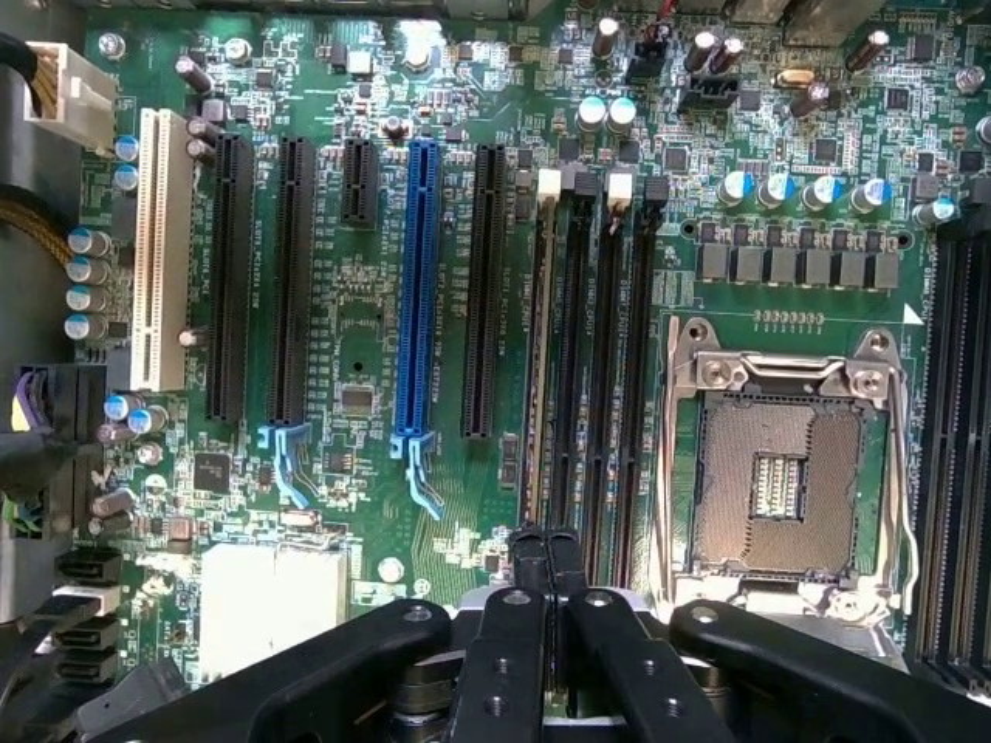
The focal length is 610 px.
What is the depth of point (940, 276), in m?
0.186
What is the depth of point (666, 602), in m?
0.191
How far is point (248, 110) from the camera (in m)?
0.195
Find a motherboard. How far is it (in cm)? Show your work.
Location: (431, 285)
Opposite edges: (78, 342), (953, 342)
Size in pixels = 953 - 78 = 875 px
Real size ≈ 27.8 cm
Distance = focal length * real size / size in pixels = 610 * 27.8 / 875 = 19.4 cm
